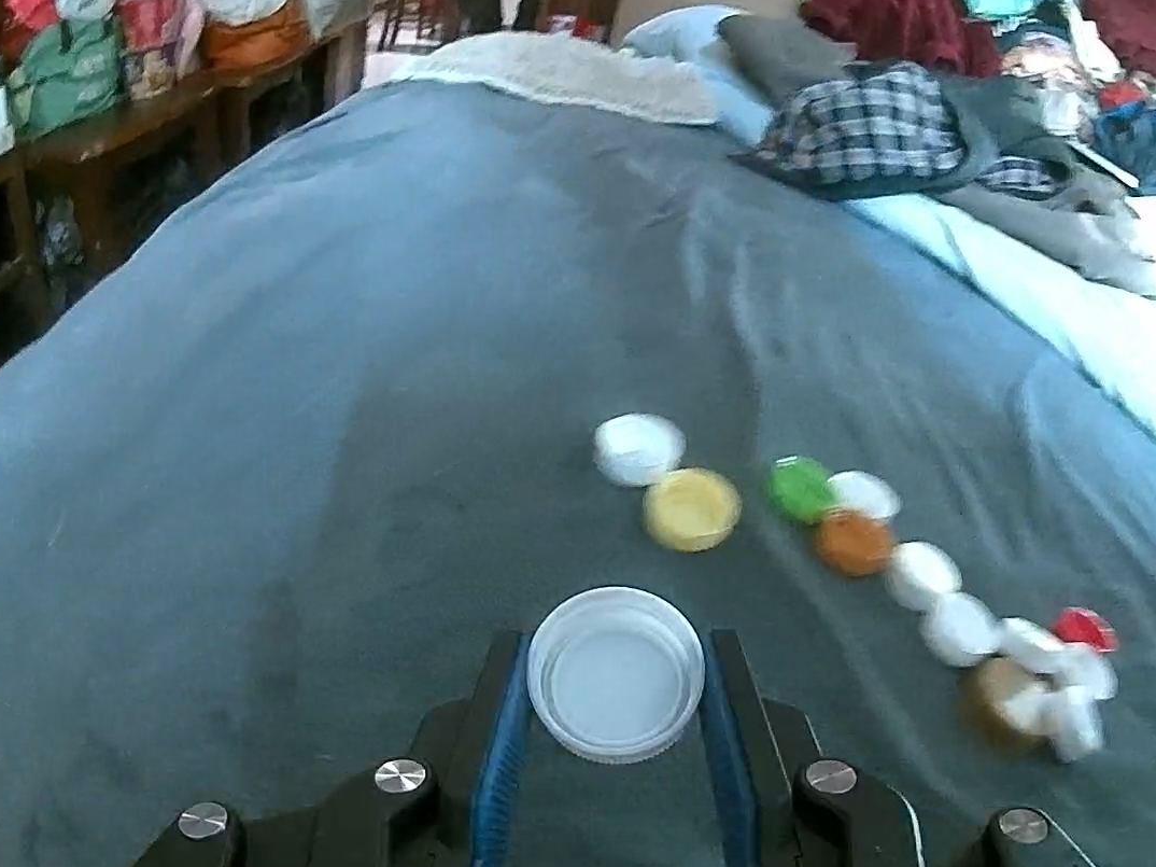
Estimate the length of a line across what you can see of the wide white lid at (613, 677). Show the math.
Physical size ≈ 3.2 cm
Edge pixels: (553, 737), (679, 612)
Size in pixels = sqrt((679 - 553)^2 + (737 - 612)^2) = 177 px
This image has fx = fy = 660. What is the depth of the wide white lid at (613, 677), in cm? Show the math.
Depth = focal length * physical size / size in pixels = 660 * 3.2 / 177 = 11.9 cm
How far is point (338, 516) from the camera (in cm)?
20.7
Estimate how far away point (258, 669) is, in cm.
16.2
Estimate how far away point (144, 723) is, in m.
0.138
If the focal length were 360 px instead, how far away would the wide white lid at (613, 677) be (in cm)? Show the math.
Depth = focal length * physical size / size in pixels = 360 * 3.2 / 177 = 6.5 cm
